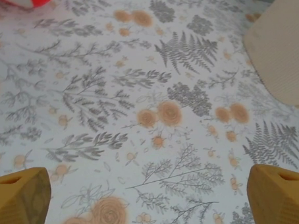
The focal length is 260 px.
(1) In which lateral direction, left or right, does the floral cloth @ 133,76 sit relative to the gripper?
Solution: Left
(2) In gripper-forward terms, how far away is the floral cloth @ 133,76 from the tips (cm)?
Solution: Roughly 31.1 centimeters
